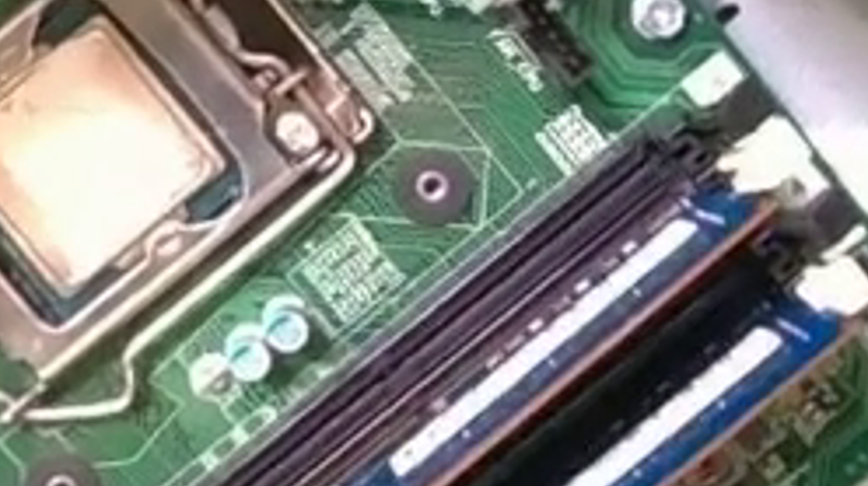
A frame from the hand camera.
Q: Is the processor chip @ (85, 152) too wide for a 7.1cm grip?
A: No
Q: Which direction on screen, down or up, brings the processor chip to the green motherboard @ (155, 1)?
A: Up
